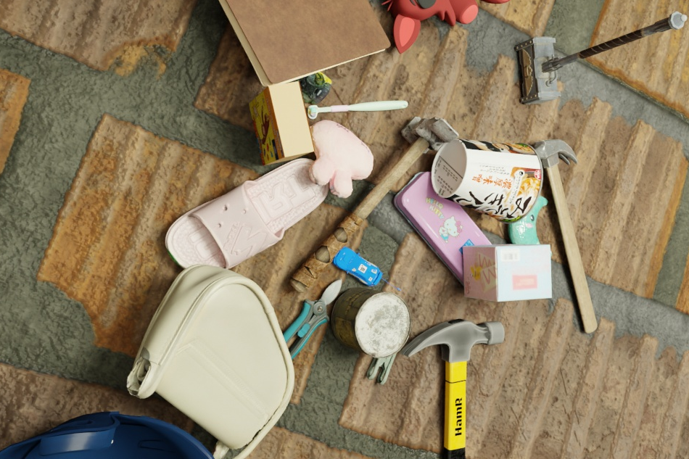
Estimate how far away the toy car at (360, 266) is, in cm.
94.5
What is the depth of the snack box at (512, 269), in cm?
96.8
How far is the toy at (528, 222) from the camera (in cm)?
106.4
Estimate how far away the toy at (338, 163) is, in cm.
92.8
